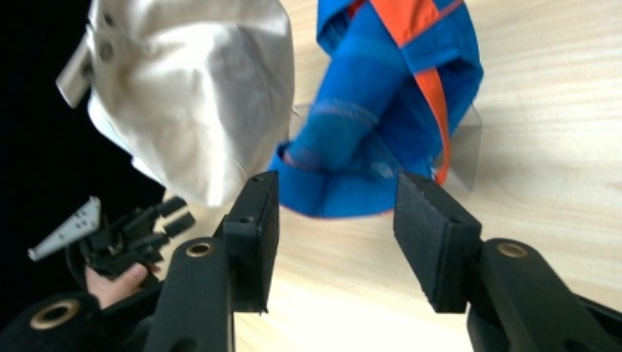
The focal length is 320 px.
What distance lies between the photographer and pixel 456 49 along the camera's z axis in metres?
0.19

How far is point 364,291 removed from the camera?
0.32 meters

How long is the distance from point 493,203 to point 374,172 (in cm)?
11.7

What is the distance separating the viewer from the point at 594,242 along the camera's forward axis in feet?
0.72

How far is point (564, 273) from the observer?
22.7 centimetres

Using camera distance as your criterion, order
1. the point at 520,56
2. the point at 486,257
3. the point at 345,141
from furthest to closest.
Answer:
1. the point at 520,56
2. the point at 345,141
3. the point at 486,257

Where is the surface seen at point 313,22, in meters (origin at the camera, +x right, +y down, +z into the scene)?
(0.005, -0.236, 0.487)

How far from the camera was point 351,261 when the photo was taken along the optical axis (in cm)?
33.7

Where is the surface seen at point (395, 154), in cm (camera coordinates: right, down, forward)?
(6.1, -1.6, 22.5)

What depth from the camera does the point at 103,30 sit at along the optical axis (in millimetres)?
204

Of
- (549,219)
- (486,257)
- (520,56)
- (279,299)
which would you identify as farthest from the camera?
(279,299)

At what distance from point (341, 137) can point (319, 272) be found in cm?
21.0

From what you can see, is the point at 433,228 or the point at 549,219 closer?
the point at 433,228

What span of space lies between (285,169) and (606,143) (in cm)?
23.4

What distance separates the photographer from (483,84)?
298 millimetres

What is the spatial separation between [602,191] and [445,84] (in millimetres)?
141

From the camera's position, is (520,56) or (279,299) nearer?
(520,56)

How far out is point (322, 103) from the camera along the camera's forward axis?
0.19 meters

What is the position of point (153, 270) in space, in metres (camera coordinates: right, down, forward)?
(-0.206, 0.124, 0.418)

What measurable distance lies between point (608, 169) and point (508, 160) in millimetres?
62

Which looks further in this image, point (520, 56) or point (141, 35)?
point (520, 56)

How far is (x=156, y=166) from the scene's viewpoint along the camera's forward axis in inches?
9.87

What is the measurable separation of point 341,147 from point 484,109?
17.2cm
